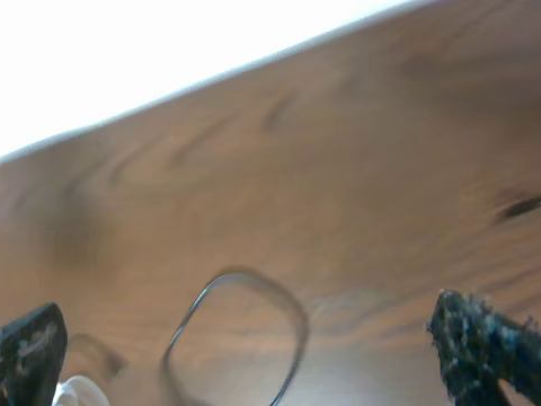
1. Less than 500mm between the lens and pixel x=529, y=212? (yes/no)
Yes
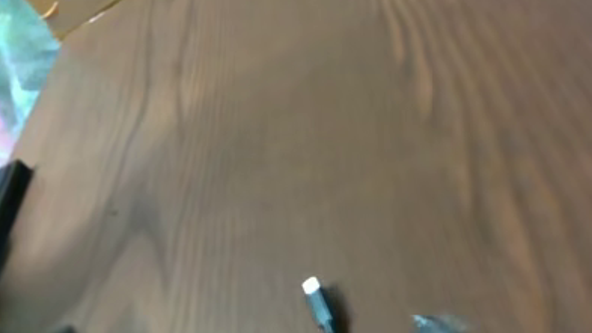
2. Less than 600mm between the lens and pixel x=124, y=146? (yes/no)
Yes
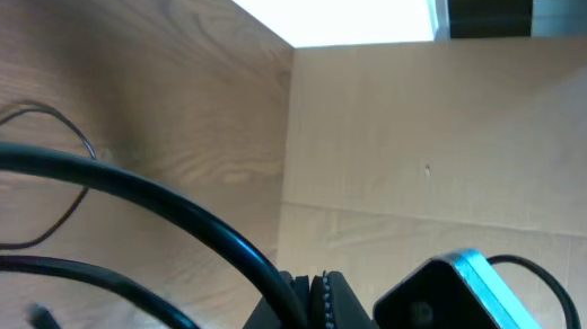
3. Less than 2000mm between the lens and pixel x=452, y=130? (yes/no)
Yes
